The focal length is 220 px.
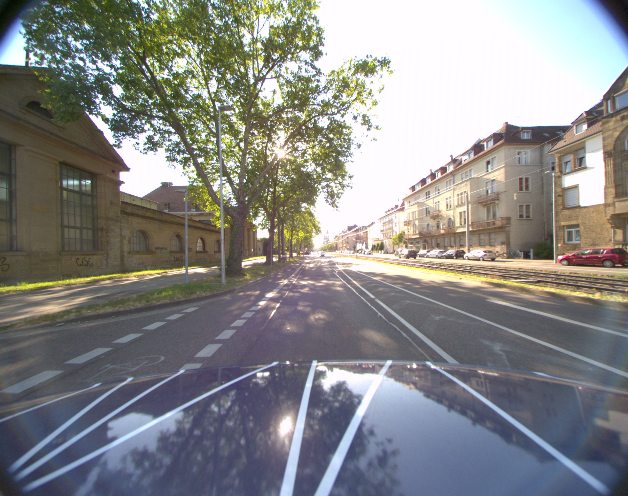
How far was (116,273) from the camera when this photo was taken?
15.8 m

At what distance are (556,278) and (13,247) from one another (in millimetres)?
28512

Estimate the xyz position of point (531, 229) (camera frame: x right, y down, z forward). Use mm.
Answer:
(29157, -2870, 29772)

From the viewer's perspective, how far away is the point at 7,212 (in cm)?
1062

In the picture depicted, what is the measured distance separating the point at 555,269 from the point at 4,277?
32433 millimetres

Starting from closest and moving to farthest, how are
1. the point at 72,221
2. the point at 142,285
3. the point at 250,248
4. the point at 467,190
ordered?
the point at 142,285 → the point at 72,221 → the point at 467,190 → the point at 250,248

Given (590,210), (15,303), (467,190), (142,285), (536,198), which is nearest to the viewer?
(15,303)

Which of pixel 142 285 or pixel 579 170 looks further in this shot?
pixel 579 170

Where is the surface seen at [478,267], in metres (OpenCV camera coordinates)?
(13.63, 1.45, 18.36)

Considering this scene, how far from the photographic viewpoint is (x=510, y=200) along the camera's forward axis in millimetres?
29719

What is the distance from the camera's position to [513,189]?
29.7m

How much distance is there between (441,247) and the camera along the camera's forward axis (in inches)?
1769

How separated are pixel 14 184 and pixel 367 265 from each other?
24350 mm

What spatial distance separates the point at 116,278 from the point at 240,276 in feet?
23.8

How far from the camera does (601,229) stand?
20.0 meters

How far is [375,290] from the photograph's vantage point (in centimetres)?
946

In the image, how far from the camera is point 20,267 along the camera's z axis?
10.8m

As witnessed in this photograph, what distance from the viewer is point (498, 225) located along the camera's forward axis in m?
30.2

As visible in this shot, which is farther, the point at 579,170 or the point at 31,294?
the point at 579,170

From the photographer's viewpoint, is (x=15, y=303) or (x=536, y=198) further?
(x=536, y=198)

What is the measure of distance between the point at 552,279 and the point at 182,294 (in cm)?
1753

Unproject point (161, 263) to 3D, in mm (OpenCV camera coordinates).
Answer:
(-14615, 1261, 20947)

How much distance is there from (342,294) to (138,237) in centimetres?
1888
